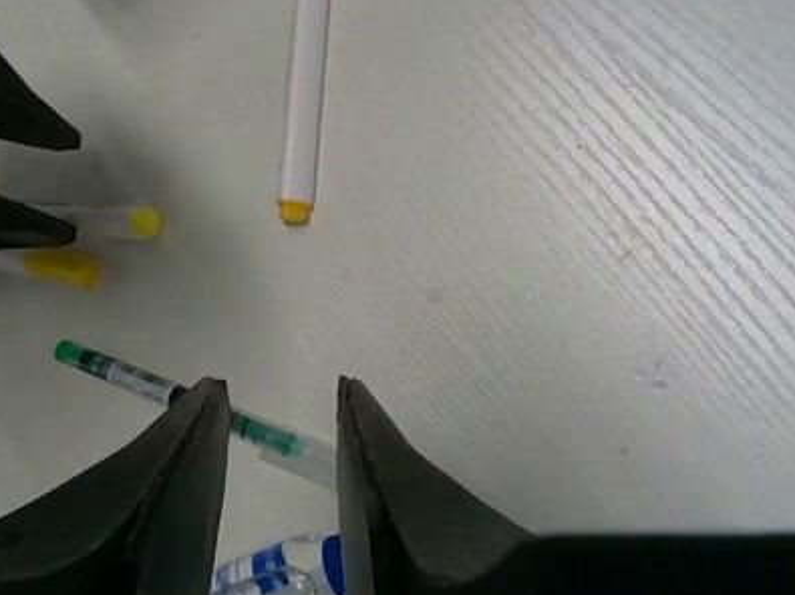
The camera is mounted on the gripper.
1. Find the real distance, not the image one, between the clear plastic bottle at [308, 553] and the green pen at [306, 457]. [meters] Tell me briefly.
0.034m or so.
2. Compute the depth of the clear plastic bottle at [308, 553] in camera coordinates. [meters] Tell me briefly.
Maybe 0.278m.
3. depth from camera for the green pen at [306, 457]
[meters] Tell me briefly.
Estimated at 0.280m.
